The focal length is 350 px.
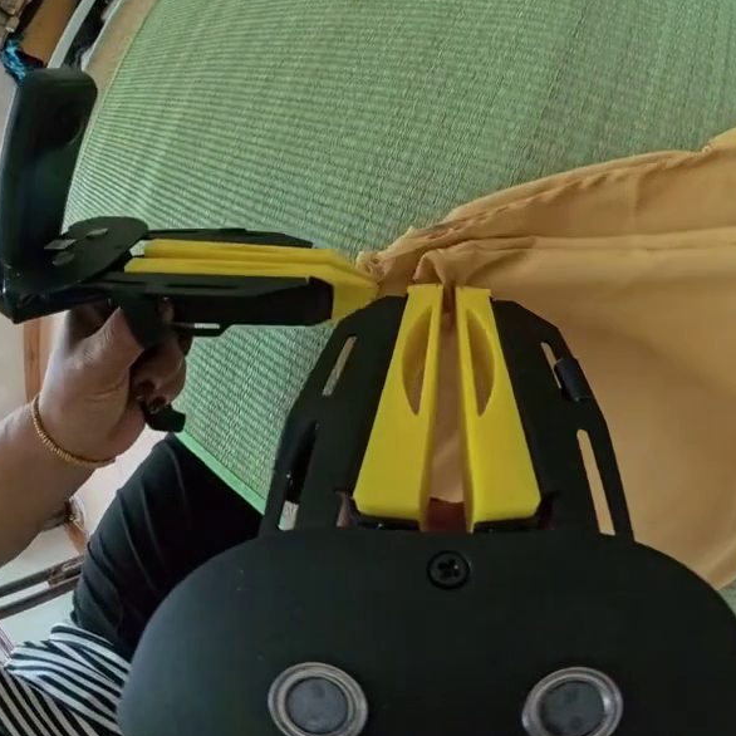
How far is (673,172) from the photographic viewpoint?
0.105 meters

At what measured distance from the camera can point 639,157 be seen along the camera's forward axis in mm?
111

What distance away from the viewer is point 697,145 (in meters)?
0.097

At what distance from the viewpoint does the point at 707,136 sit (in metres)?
0.093

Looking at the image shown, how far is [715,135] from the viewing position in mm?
90

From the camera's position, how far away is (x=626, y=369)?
13.7cm

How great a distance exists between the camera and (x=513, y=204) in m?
0.140
